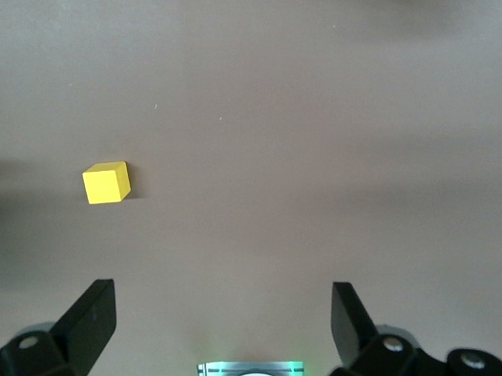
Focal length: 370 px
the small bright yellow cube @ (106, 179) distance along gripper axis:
37.6 cm
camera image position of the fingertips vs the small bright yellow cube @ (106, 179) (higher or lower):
lower
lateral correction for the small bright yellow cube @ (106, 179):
left
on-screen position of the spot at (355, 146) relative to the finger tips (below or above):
above
